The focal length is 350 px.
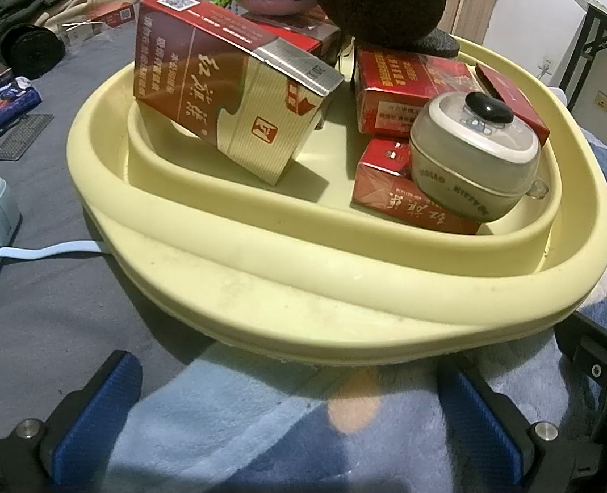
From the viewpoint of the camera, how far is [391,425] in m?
0.091

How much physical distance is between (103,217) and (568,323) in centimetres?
16.8

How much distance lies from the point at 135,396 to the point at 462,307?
9.5 centimetres

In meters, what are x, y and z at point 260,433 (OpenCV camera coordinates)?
(-0.011, 0.051, 0.085)

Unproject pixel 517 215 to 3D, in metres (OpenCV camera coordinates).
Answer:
(0.094, -0.015, 0.133)

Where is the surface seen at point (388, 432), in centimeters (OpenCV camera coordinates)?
(2.5, 5.4, 9.0)

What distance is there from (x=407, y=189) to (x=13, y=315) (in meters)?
0.165

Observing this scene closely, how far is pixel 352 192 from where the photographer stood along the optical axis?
15.2 cm

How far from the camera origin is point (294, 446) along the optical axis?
0.085 metres

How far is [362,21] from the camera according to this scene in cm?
14.6

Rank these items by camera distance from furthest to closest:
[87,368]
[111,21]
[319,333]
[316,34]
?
[111,21] → [316,34] → [87,368] → [319,333]

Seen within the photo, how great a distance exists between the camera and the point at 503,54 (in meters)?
1.491

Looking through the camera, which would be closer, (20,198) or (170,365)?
(170,365)

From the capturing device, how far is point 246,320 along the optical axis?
72 millimetres

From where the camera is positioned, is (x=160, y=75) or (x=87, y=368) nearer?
(x=87, y=368)

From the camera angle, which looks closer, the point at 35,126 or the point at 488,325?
the point at 488,325

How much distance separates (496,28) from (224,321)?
2142 mm

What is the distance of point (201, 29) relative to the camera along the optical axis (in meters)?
0.104

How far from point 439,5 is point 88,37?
0.358 metres

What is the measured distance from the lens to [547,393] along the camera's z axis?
0.324ft

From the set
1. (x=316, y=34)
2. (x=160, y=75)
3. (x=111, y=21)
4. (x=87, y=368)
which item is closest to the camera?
(x=87, y=368)

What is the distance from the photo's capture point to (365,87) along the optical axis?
12.8 centimetres
